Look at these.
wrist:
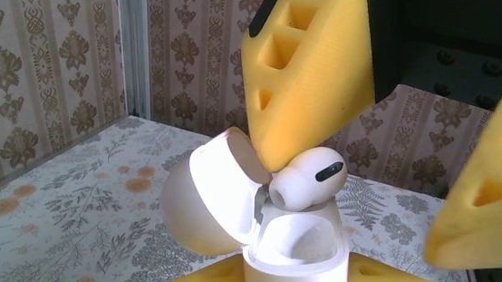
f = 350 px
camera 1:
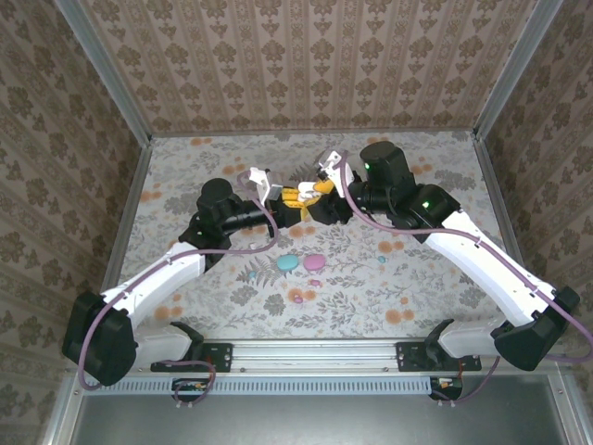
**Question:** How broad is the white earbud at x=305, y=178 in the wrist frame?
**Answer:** 14 mm.

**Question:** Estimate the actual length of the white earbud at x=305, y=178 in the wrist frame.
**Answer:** 22 mm.

